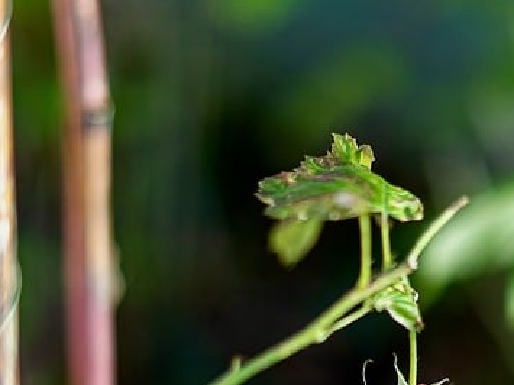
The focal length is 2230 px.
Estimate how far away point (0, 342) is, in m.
0.517
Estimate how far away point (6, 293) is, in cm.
52.4
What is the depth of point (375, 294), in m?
0.457
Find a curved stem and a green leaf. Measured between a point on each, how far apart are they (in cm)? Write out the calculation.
Curved stem: pixel (239, 368), depth ≈ 46.2 cm
Green leaf: pixel (336, 188), depth ≈ 46.3 cm
Gap in the image plane ≈ 4.2 cm
Depth gap = 46.3 - 46.2 = 0.1 cm
Total distance = √(gap in the image plane² + depth gap²) = √(4.2² + 0.1²) = 4.2 cm
